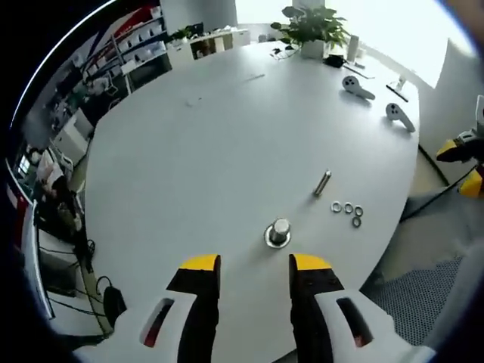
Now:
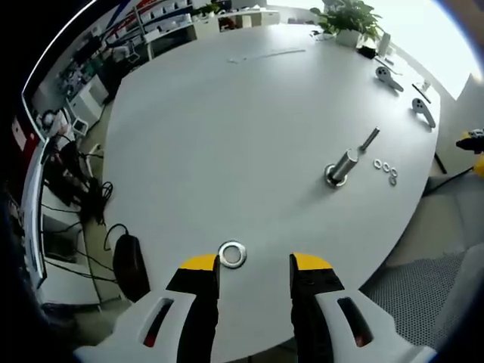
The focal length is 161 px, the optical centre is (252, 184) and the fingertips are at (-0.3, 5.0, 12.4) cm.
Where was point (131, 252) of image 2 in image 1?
[116, 302]
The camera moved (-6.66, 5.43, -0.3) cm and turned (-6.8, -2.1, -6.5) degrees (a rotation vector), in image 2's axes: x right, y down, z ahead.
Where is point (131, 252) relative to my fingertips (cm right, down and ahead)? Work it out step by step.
Match in image 1: (116, 302)
Lens distortion: too large to triangulate
Estimated depth ≈ 16.8 cm
Right of the camera ≈ -17.7 cm
Down from the camera ≈ 10.0 cm
From the fingertips = (right, down, depth) - fingertips = (-17.7, 10.0, 16.8) - (-0.3, 5.0, 12.4) = (-17.4, 5.0, 4.4) cm
Between the fingers? no
